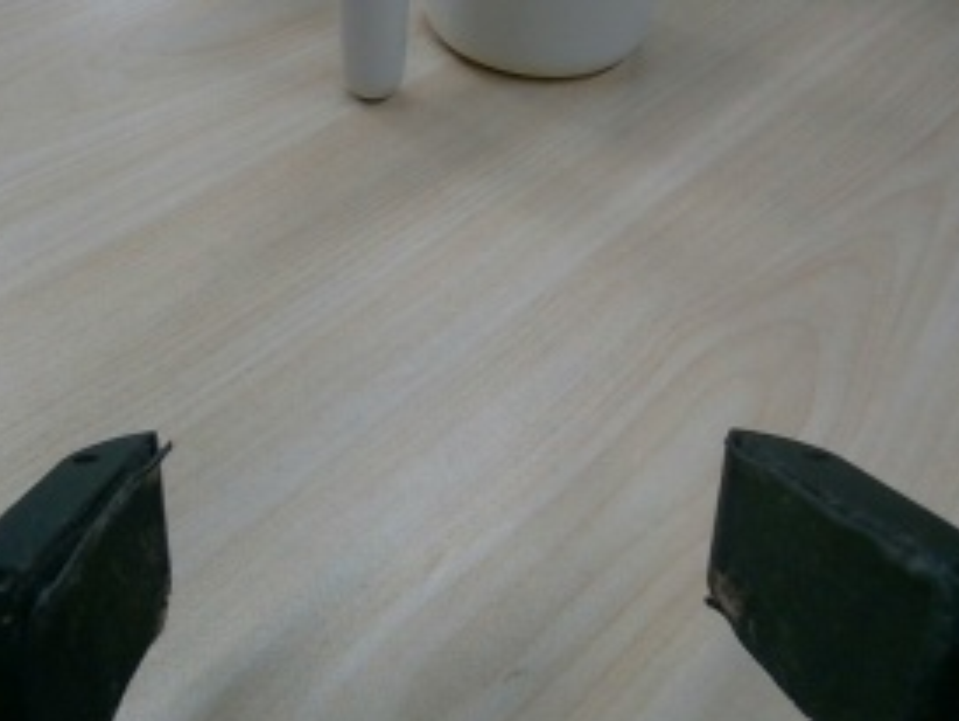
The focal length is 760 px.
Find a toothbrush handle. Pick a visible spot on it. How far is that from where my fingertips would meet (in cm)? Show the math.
Where the fingertips would meet: at (446, 470), depth ≈ 11.4 cm
Toothbrush handle: at (379, 61), depth ≈ 20.8 cm
Forward = object depth - fingertip depth = 20.8 - 11.4 = 9.4 cm
Right of the fingertips ≈ -1.0 cm
Down from the fingertips ≈ -10.6 cm
Straight-line distance = √(forward² + right² + down²) = √(9.4² + (-1.0)² + (-10.6)²) = 14.2 cm
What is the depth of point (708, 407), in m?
0.16
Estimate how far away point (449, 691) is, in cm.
12.2
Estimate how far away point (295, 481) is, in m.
0.14
